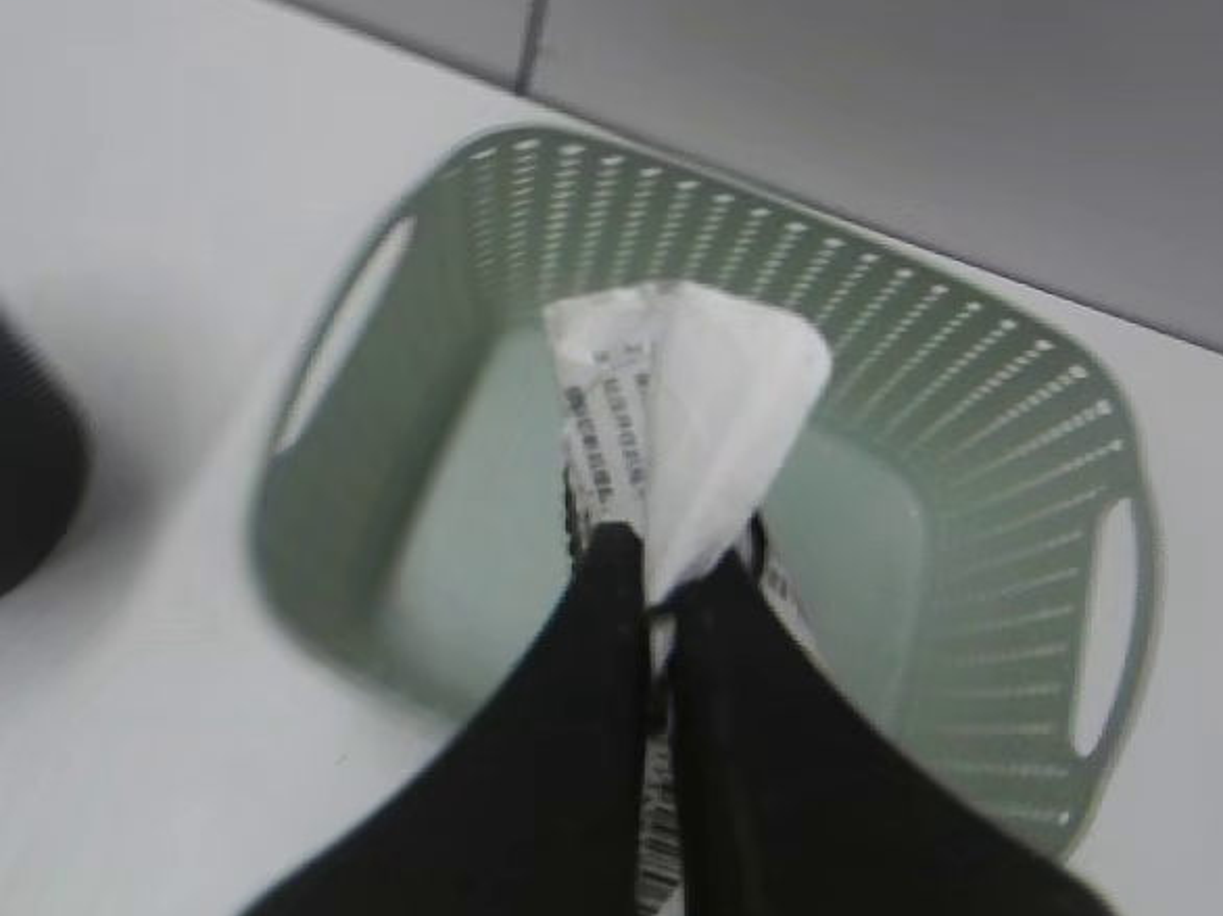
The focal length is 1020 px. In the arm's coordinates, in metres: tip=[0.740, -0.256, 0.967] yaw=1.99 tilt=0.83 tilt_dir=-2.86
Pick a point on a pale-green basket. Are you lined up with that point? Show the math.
Pale-green basket: pixel (981, 332)
Where the gripper would land if lowered vertically: (560, 732)
Gap right in the picture ≈ 0.107 m
Gap up in the picture ≈ 0.098 m
Picture right, in the arm's axes = (cos(yaw), sin(yaw)) = (cos(1.99), sin(1.99)) = (-0.407, 0.913)
Picture up, in the arm's axes = (-sin(yaw), cos(yaw)) = (-0.913, -0.407)
Move = gap right × picture right + gap up × picture up = 0.107 × (-0.407, 0.913) + 0.098 × (-0.913, -0.407) = (-0.133, 0.058) m
New position = tip + move = (0.740, -0.256) + (-0.133, 0.058) = (0.607, -0.198) m
Length of the move = √((-0.133)² + 0.058²) = 0.145 m
Lined up (within 0.02 m)? 0.145 ≥ 0.02, so no
